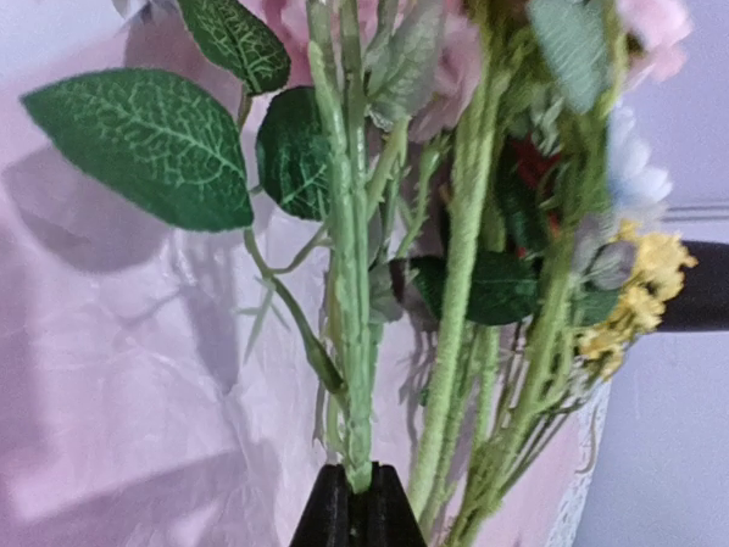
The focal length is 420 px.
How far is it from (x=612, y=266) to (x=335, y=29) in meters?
0.14

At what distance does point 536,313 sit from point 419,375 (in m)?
0.06

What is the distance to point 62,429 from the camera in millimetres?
77

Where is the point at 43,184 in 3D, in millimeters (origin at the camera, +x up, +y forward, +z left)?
(21, 75, 74)

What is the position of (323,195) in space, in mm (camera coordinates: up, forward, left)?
(13, 70, 7)

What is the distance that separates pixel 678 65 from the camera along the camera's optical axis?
107 millimetres

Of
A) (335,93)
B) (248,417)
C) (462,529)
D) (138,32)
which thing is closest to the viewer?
(335,93)

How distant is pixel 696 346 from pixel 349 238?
77.2 cm

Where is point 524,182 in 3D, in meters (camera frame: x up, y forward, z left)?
(0.034, 0.144, -0.059)

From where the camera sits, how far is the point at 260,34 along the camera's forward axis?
68mm

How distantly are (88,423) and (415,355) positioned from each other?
12.9 centimetres

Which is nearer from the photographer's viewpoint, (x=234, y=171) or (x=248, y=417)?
(x=234, y=171)

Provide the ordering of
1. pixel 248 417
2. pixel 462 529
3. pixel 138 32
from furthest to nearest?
pixel 462 529 → pixel 248 417 → pixel 138 32

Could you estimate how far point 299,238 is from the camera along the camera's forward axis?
13.0 centimetres

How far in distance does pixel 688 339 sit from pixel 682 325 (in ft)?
1.33

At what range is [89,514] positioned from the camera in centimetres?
7.8

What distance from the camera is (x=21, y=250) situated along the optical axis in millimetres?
71

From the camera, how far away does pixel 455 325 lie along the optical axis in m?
0.13

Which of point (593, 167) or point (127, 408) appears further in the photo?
point (593, 167)

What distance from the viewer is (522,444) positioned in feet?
0.48

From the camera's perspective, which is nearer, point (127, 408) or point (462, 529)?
point (127, 408)

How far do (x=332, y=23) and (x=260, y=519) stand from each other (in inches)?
5.37

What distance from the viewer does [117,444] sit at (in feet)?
0.28
